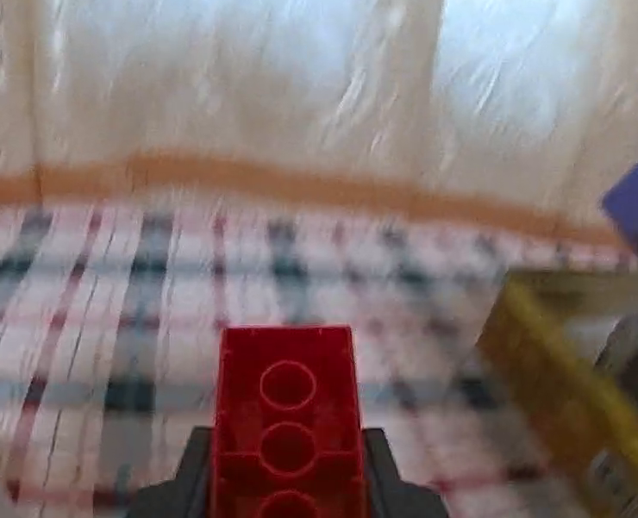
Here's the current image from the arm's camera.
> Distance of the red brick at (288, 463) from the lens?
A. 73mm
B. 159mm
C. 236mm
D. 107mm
D
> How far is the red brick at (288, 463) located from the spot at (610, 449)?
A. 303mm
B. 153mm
B
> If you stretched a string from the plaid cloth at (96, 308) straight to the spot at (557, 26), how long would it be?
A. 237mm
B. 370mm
B
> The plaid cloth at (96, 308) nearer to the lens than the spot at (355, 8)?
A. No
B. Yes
B
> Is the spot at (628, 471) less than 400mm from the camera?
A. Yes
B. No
A
